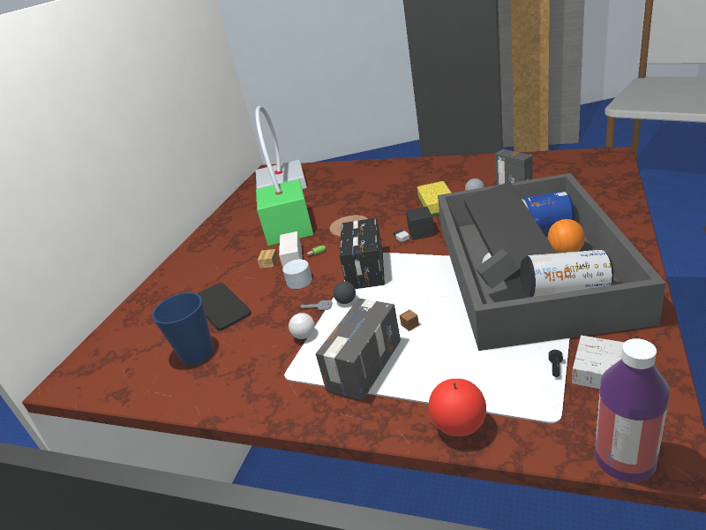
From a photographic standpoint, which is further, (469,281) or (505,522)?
(505,522)

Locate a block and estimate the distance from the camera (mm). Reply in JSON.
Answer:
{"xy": [289, 247], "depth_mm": 1097}

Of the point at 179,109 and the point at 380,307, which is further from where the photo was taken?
the point at 179,109

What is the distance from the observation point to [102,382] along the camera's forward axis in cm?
91.7

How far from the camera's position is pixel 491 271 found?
0.85m

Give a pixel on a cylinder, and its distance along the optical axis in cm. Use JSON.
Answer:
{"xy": [297, 274], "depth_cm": 102.9}

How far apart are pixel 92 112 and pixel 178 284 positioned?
0.37m

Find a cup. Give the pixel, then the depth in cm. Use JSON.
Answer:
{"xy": [187, 329], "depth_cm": 86.5}

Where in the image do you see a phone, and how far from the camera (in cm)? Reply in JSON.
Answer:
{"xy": [222, 306], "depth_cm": 102.6}

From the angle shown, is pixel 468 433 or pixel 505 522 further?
pixel 505 522

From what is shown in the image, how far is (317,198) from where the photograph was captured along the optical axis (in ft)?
4.50

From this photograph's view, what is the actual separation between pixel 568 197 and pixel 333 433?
609 mm

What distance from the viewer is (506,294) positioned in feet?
2.99

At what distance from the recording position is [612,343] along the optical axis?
0.75 m

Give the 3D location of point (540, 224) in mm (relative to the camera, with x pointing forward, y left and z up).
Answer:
(1012, -345, 74)

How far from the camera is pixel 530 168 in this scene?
1168mm

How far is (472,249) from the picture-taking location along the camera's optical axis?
1042 mm

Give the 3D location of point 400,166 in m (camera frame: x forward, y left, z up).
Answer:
(1.446, -0.124, 0.258)

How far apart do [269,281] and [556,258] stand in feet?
1.77

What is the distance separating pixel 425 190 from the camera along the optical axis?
122.7cm

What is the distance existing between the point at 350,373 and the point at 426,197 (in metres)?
0.56
